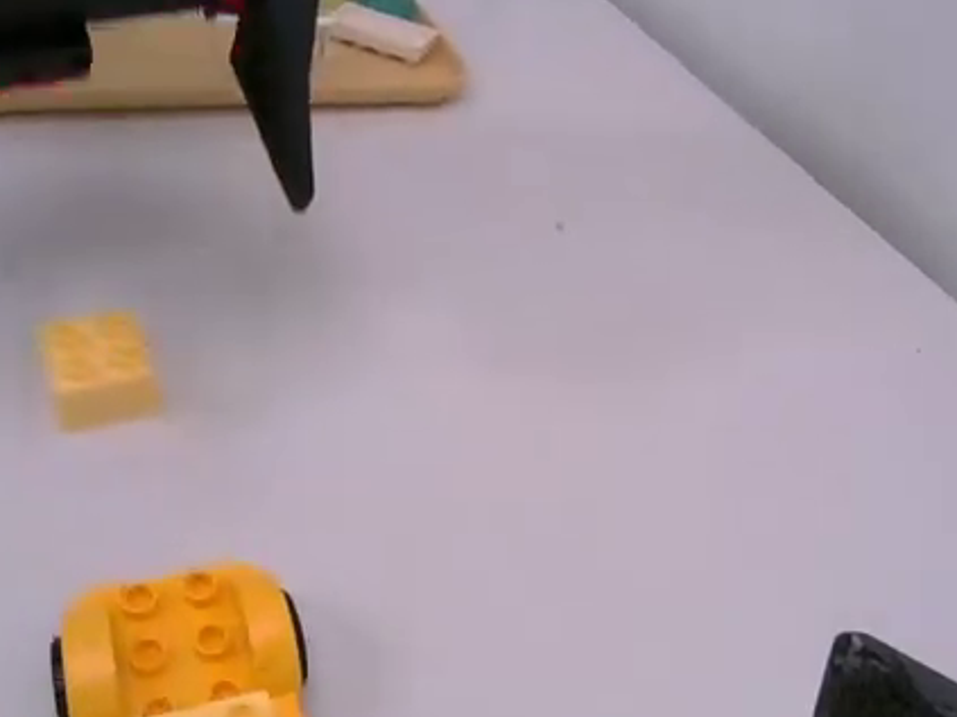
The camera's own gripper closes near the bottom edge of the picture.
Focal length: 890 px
Tell me whether the deep-yellow plastic block at <96, 358> sits left of the fingers. Yes or no?
Yes

What's the forward offset of the deep-yellow plastic block at <96, 358> from the fingertips along the tool axis? Answer in a sentence.
Looking down the gripper's axis, the fingertips are behind the deep-yellow plastic block at <96, 358> by 195 millimetres.

